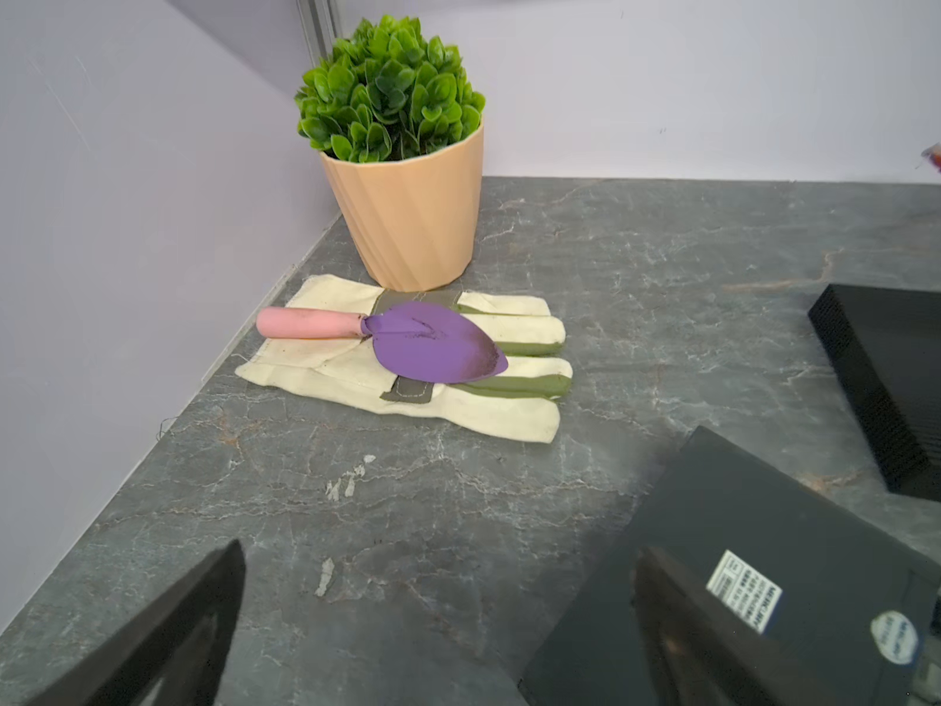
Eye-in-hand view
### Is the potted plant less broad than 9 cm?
No.

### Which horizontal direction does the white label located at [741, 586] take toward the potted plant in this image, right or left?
Left.

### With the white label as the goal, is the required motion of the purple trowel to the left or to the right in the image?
Right.

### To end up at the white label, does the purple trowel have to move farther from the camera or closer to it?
Closer.

